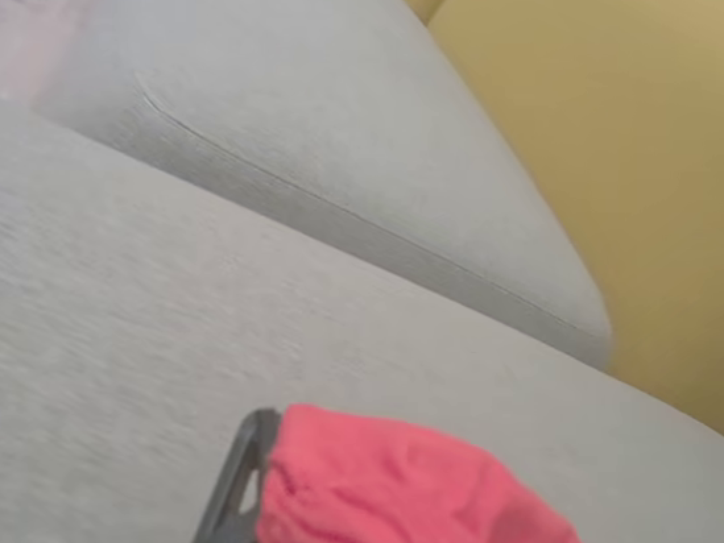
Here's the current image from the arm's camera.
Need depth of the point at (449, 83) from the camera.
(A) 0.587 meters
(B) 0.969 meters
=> B
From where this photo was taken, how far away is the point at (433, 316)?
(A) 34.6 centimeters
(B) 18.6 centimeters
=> A
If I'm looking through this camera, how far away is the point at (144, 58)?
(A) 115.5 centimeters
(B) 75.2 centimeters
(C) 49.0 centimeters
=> C
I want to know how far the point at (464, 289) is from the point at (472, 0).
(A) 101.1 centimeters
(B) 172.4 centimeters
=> A
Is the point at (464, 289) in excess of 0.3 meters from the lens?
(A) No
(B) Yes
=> B
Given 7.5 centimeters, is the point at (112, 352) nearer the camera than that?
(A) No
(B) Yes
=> A
